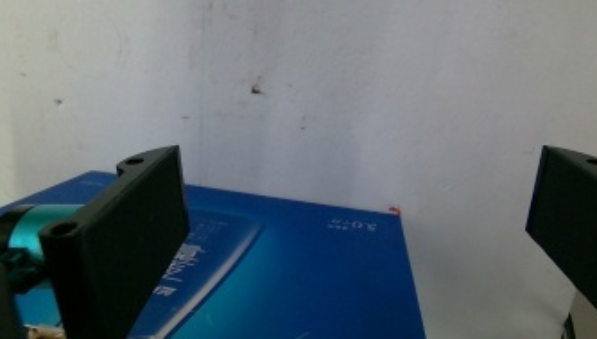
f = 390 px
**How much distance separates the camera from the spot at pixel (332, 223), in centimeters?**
The spot at pixel (332, 223) has a depth from the camera of 26.0 centimetres.

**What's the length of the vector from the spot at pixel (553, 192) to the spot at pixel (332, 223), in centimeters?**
The spot at pixel (332, 223) lies at a distance from the spot at pixel (553, 192) of about 17.6 centimetres.

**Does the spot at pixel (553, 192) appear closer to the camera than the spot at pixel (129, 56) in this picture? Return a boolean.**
True

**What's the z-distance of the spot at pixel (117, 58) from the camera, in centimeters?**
The range from the camera to the spot at pixel (117, 58) is 28.5 centimetres.

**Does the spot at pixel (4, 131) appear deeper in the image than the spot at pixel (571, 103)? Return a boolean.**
True

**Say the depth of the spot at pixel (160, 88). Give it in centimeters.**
The z-distance from the camera to the spot at pixel (160, 88) is 28.7 centimetres.

